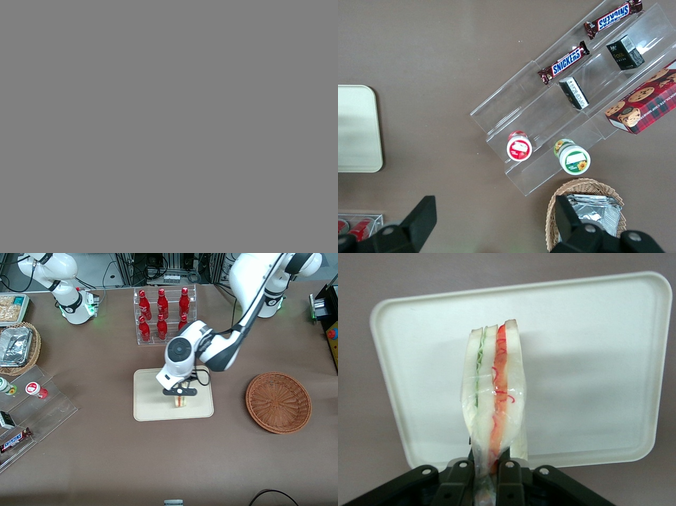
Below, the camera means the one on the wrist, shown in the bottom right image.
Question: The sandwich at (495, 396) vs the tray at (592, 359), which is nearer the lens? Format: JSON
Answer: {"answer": "sandwich"}

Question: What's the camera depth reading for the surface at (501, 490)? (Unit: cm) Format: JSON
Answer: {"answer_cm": 8.8}

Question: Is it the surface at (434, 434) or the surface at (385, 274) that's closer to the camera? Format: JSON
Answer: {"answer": "surface at (385, 274)"}

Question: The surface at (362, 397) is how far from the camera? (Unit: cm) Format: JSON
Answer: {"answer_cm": 30.6}

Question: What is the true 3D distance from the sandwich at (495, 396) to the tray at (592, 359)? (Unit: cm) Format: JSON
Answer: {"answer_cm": 19.1}

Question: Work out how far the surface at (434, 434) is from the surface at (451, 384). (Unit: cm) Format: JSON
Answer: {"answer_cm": 8.7}

